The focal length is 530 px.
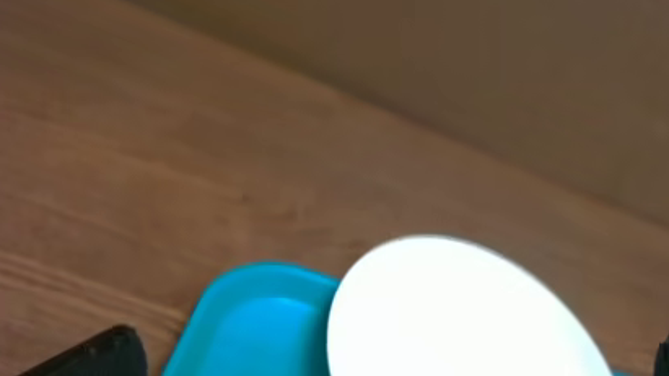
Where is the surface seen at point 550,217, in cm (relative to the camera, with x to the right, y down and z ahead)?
(22.9, 3.1, 53.7)

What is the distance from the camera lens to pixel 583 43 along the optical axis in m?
0.53

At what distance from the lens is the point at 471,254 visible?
13.86 inches

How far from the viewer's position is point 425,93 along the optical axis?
601 millimetres

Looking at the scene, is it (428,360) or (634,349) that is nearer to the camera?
(428,360)

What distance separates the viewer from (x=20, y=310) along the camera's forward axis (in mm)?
272

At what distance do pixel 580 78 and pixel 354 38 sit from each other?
0.26 m

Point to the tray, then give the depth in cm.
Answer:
(244, 347), 29.0 cm

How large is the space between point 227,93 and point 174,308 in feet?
0.87

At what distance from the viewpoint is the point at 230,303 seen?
0.999ft

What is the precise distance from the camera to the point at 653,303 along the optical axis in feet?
1.53

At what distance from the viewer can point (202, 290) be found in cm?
31.5

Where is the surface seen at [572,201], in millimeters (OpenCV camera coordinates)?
(278, 16, 590)

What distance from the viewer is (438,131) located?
0.62 meters

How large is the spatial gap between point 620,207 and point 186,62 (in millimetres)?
530

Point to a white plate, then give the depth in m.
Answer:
[464,347], 0.333 m

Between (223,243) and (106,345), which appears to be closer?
(106,345)

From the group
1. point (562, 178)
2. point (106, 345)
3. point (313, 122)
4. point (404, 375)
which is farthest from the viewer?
point (562, 178)

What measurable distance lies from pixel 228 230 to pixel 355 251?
3.57 inches
